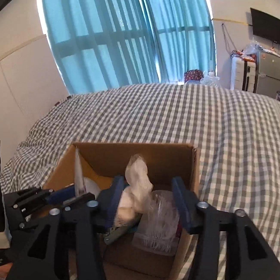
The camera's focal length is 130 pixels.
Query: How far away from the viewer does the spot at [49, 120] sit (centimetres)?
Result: 56.4 centimetres.
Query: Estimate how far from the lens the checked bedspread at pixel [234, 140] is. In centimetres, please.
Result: 23.2 centimetres.
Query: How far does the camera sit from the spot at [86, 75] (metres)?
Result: 0.908 metres.
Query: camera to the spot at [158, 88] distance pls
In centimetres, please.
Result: 46.3 centimetres.
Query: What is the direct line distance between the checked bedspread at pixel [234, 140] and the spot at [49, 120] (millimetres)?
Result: 750 millimetres.
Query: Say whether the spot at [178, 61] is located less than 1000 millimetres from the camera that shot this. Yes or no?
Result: No.
